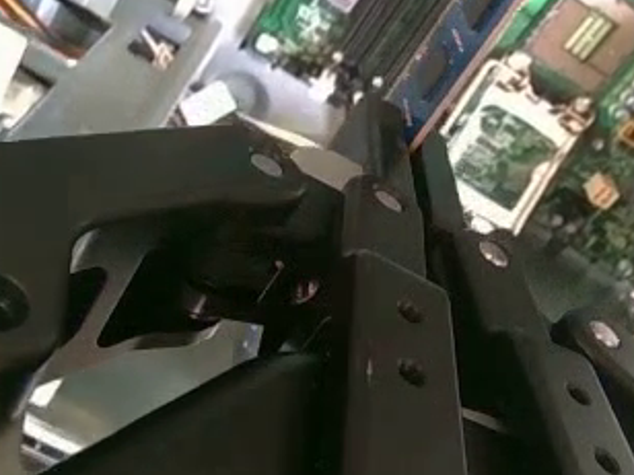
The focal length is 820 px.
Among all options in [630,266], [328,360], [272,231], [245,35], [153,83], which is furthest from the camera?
[630,266]

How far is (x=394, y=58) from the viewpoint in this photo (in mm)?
340

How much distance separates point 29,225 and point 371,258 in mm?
39

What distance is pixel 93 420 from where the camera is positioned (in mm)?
287

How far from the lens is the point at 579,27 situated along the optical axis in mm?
330

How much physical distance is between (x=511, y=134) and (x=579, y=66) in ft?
0.140

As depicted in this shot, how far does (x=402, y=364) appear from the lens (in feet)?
0.274

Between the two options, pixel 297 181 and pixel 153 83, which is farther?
pixel 153 83

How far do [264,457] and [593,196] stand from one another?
319 millimetres

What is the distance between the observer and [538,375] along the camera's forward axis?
0.299 ft

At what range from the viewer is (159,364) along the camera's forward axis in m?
0.318

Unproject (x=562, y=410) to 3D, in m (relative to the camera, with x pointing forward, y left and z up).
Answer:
(0.086, -0.026, -0.018)

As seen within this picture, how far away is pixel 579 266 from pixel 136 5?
0.243 metres

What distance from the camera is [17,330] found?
70mm

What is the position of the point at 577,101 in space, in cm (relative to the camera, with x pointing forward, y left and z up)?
(34.7, -11.4, 5.9)

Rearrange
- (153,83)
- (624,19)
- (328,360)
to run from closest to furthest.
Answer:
(328,360), (153,83), (624,19)

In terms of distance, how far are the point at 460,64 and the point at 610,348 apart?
60mm

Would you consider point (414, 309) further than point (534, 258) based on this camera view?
No

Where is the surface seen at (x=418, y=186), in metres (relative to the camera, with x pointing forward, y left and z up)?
(0.139, -0.018, 0.009)

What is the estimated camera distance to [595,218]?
38.0 centimetres

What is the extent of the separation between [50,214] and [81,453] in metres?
0.025

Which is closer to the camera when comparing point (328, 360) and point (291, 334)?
point (328, 360)

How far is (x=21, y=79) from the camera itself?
0.824 ft
